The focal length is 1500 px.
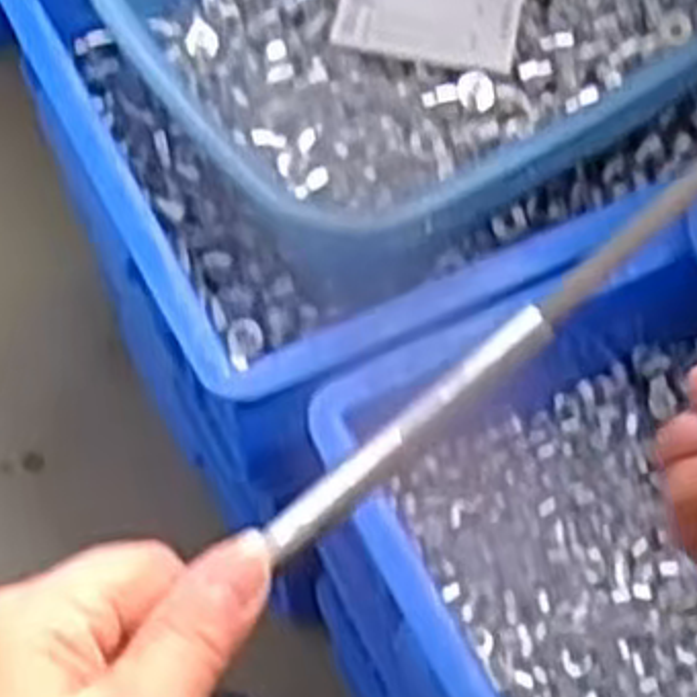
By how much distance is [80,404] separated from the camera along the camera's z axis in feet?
3.23

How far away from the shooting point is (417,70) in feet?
2.42

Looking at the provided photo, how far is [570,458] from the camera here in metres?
0.69

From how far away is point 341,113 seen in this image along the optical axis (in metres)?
0.73

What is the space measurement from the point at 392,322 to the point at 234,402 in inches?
3.06

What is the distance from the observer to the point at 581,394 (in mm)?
712

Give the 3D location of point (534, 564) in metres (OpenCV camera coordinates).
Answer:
(0.083, 0.097, 0.671)

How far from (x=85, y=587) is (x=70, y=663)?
2.1cm

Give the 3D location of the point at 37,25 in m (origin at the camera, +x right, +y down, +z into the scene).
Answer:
(-0.148, -0.154, 0.719)

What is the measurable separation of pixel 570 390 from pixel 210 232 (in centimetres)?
19.7

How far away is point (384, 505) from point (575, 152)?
207 millimetres

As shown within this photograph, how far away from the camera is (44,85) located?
710 mm

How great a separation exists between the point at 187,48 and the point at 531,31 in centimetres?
17.8

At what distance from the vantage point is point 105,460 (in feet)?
3.21

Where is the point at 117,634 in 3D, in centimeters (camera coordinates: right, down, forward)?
(-5.7, 7.1, 37.9)

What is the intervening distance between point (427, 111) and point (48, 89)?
0.18m

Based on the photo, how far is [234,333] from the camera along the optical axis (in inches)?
28.33

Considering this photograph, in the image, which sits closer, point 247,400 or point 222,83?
point 247,400

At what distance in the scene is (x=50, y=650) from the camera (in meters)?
0.36
